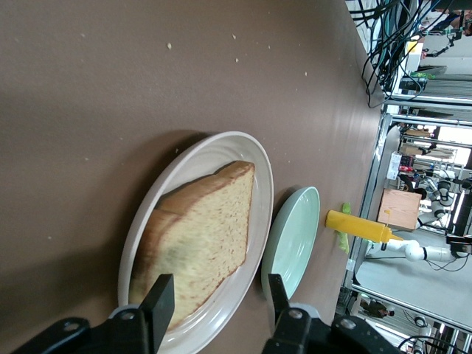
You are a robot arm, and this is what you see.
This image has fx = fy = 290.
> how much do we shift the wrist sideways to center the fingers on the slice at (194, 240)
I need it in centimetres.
Estimate: 2.3 centimetres left.
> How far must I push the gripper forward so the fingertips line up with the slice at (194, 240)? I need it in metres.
I'd say 0.051 metres.
